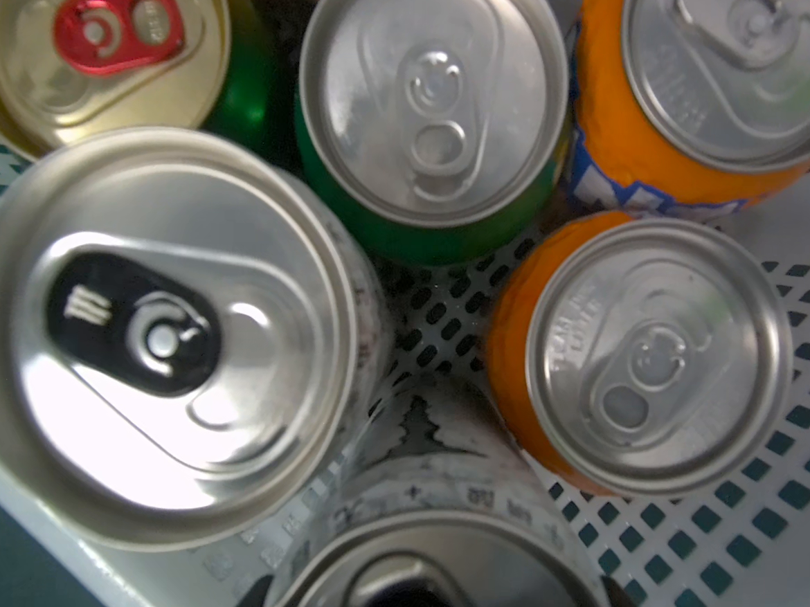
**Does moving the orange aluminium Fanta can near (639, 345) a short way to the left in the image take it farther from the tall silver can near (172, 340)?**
no

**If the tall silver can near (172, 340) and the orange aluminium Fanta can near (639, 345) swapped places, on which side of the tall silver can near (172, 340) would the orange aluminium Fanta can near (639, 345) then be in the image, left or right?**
left

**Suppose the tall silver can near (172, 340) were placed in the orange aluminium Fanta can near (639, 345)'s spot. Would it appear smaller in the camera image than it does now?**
yes

